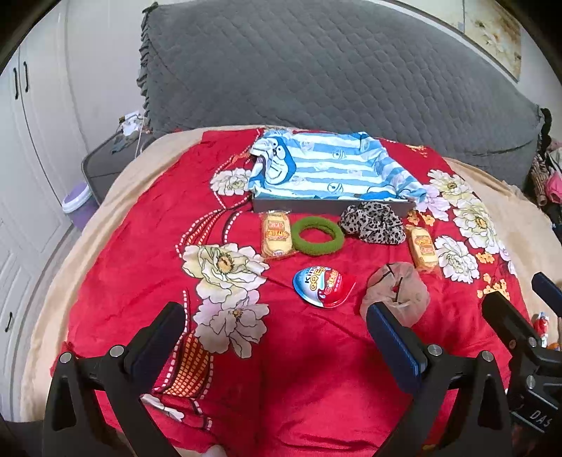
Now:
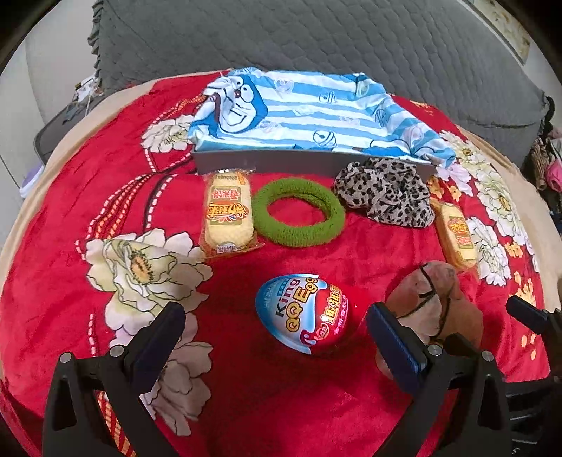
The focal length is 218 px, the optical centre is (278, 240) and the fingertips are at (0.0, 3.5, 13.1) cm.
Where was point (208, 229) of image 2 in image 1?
[267, 243]
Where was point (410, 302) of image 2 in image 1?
[376, 279]
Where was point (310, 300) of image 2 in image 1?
[321, 274]
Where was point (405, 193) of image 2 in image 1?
[383, 222]
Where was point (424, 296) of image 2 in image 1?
[384, 275]
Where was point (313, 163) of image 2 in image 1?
[326, 207]
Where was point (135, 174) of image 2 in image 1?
[211, 209]
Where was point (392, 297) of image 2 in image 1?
[370, 280]
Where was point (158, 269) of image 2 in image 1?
[238, 263]
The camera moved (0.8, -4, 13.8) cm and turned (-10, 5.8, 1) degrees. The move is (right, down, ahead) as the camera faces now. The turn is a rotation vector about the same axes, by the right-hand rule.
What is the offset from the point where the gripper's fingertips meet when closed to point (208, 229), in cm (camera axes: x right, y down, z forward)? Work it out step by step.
Match in image 1: (267, 243)
Lens distortion: too large to triangulate
Depth ≈ 16.1 cm
Right of the camera ≈ -5.3 cm
Down from the camera ≈ -0.9 cm
From the fingertips = (right, down, depth) − fingertips = (-5.3, -0.9, 16.1) − (0.0, 3.5, 13.1) = (-5.3, -4.4, 3.0) cm
Between the fingers? no
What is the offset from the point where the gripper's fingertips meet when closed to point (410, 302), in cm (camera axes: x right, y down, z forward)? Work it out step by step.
Match in image 1: (376, 279)
Lens distortion: large, but it has little effect on this depth
Corrected for the turn = (376, 279) rotated by (10, -5.8, -1) degrees = (350, 238)
Disparity in y = 238 − 302 = -64 px
Pixels from centre = 238 − 240 = -2 px
Depth = (focal length × move down − pixels from centre × move ahead) / disparity = (218 × (-4) − (-2) × 13.8) / (-64) = (-872 − (-27.6)) / (-64) = -844.4 / (-64) = 13.2 cm
Right of the camera ≈ 9.6 cm
Down from the camera ≈ 4.5 cm
From the fingertips = (right, down, depth) − fingertips = (9.6, 4.5, 13.2) − (0.0, 3.5, 13.1) = (9.6, 1.0, 0.1) cm
Between the fingers? no
